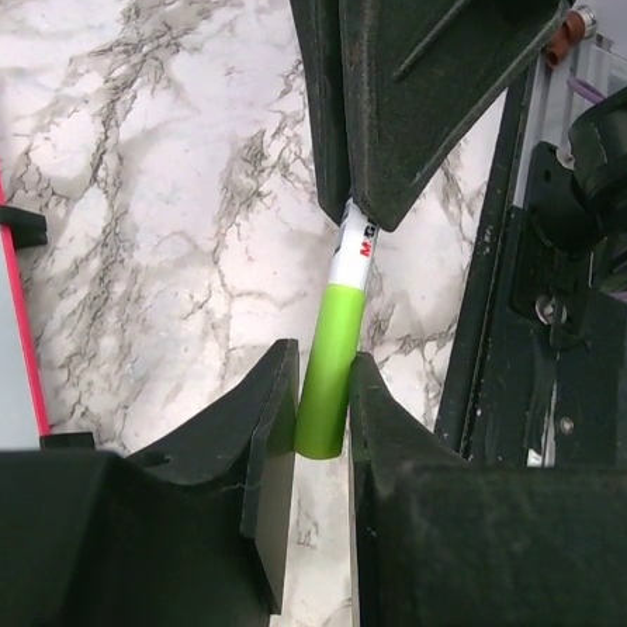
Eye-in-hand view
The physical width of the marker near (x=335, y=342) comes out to 1 centimetre.
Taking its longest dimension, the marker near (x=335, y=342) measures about 6 centimetres.
